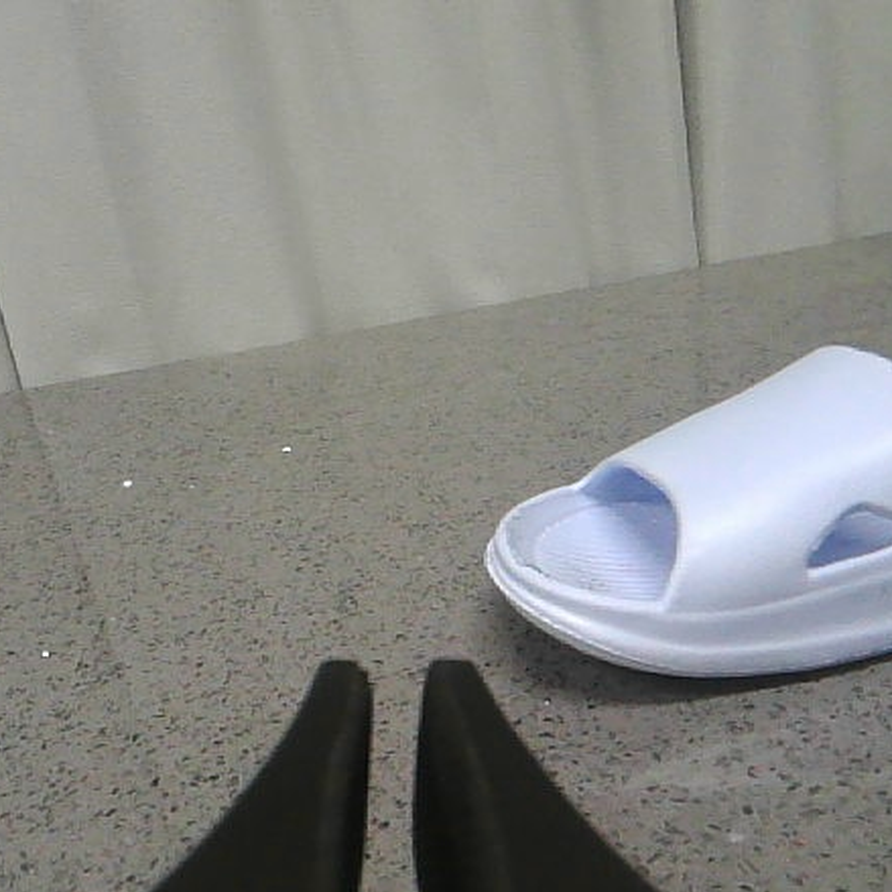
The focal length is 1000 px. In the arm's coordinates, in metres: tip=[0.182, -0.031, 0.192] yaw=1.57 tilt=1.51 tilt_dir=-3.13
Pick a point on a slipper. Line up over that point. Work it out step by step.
Slipper: at (846, 513)
Where the gripper would land: below the picture
Gap right in the picture ≈ 0.103 m
Gap up in the picture ≈ 0.122 m
Picture right, in the arm's axes = (cos(yaw), sin(yaw)) = (cos(1.57), sin(1.57)) = (0.001, 1.000)
Picture up, in the arm's axes = (-sin(yaw), cos(yaw)) = (-1.000, 0.001)
Move = gap right * picture right + gap up * picture up = 0.103 * (0.001, 1.000) + 0.122 * (-1.000, 0.001) = (-0.122, 0.103) m
New position = tip + move = (0.182, -0.031) + (-0.122, 0.103) = (0.060, 0.072) m
Length of the move = sqrt((-0.122)^2 + 0.103^2) = 0.160 m
Lined up already (within 0.02 m)? 0.160 >= 0.02, so no
